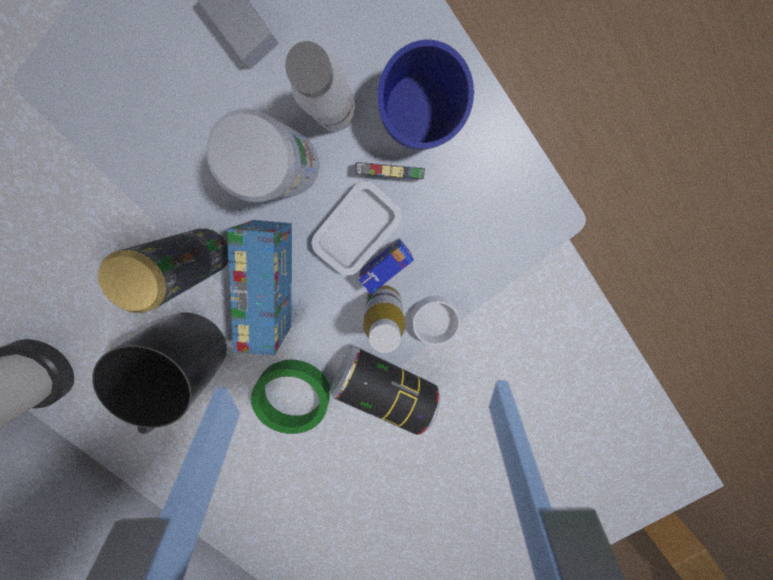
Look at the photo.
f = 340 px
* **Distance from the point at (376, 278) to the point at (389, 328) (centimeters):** 7 centimetres
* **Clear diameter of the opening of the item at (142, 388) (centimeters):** 9 centimetres
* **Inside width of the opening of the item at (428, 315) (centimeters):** 5 centimetres
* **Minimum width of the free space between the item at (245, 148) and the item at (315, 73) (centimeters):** 2 centimetres
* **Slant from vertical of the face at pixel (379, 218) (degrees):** 90 deg
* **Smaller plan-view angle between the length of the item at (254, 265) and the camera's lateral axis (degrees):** 85 deg
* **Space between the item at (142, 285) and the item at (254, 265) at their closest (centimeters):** 3 centimetres
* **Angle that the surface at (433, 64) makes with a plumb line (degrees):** 5 deg
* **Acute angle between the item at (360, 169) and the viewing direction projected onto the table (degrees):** 82 deg
